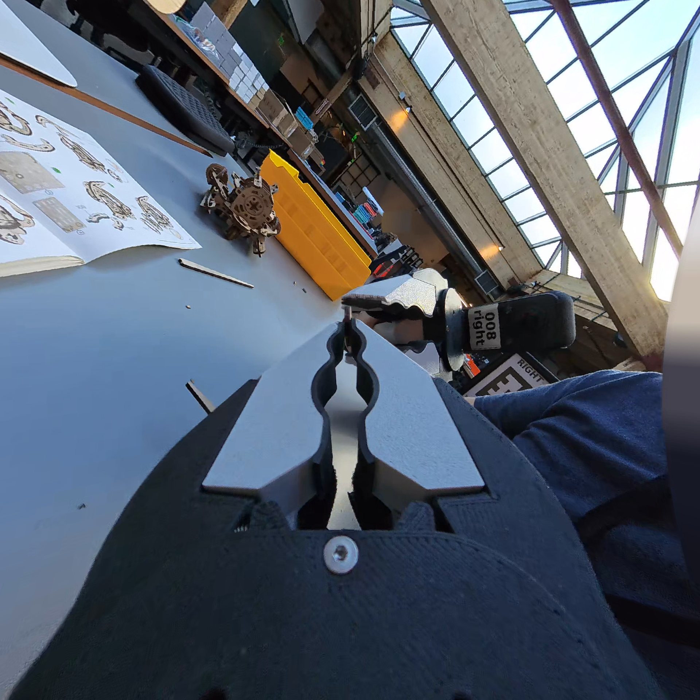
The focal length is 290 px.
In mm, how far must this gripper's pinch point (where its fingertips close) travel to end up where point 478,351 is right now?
170

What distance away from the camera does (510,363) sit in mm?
996

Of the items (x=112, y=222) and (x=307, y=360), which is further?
(x=112, y=222)

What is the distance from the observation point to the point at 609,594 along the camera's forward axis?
0.233 m

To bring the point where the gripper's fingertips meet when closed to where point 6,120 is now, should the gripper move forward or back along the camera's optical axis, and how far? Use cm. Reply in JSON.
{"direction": "forward", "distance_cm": 4.3}

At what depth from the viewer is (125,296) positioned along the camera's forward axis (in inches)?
7.94

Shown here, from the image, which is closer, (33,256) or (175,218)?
(33,256)

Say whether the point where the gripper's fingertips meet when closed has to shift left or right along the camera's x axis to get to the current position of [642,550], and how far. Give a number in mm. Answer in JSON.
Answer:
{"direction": "right", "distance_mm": 235}

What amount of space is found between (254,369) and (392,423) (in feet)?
0.686

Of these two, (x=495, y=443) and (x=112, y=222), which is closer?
(x=495, y=443)

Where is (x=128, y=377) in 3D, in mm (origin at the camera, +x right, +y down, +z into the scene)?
(-126, 16, 167)

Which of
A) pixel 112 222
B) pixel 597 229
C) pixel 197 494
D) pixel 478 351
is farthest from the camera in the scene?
pixel 597 229

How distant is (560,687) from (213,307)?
29.3 centimetres

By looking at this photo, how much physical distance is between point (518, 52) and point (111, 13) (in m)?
3.963

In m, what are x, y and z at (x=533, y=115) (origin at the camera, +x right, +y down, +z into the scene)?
(2.235, -2.852, 3.576)

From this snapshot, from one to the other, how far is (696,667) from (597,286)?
5.522m

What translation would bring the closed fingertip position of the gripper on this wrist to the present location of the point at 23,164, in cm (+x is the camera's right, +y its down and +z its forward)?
(-20.9, -10.5, 3.5)

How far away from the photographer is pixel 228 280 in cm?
32.7

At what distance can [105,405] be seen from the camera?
149mm

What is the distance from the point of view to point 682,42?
12.429 feet

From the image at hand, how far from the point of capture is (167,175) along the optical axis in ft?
1.221

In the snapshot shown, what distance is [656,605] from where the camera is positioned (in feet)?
0.702

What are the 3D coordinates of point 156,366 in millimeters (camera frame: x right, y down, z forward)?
(-123, 10, 187)

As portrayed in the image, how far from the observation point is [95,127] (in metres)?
0.310

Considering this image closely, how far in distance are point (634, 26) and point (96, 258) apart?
6943 millimetres

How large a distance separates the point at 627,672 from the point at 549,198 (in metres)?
5.100

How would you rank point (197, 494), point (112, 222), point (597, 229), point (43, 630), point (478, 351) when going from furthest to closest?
1. point (597, 229)
2. point (478, 351)
3. point (112, 222)
4. point (43, 630)
5. point (197, 494)
